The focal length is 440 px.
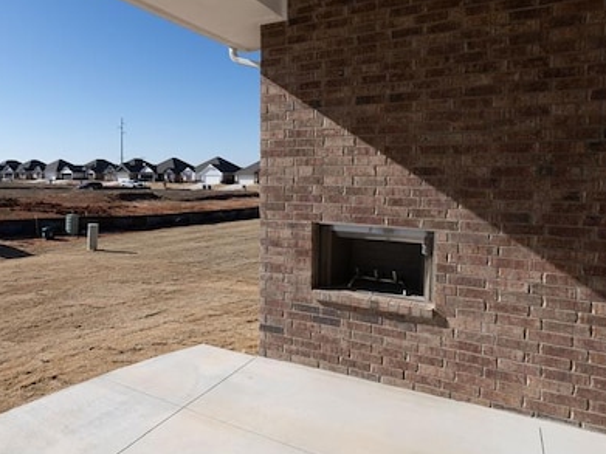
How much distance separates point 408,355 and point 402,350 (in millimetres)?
51

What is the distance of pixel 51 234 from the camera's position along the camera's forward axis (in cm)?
1508

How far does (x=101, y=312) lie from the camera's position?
7011mm

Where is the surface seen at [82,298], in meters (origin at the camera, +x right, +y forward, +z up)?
(-4.14, 7.82, -1.34)

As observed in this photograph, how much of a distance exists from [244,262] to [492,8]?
32.7ft

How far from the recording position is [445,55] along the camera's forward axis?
3218 millimetres

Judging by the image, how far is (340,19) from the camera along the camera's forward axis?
3481 mm

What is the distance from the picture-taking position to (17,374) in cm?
443

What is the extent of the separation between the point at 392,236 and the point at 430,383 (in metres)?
1.08

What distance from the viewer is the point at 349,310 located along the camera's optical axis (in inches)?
144

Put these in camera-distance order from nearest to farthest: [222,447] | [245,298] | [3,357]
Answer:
[222,447] < [3,357] < [245,298]

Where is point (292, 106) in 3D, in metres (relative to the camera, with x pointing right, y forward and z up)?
(-0.11, 3.70, 1.03)

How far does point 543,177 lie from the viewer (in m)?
3.07

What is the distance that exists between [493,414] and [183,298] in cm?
598

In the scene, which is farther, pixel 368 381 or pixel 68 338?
pixel 68 338

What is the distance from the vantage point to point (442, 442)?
9.53 feet

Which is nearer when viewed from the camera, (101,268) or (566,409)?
(566,409)

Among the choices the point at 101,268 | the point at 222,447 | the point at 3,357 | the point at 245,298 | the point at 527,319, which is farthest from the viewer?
the point at 101,268

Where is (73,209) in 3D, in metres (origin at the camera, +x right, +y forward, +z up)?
(-11.98, 21.34, 0.86)

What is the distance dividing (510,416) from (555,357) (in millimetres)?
489

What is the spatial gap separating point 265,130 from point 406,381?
2.26 meters

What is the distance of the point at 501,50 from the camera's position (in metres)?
3.10

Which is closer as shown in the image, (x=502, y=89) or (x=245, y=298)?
(x=502, y=89)
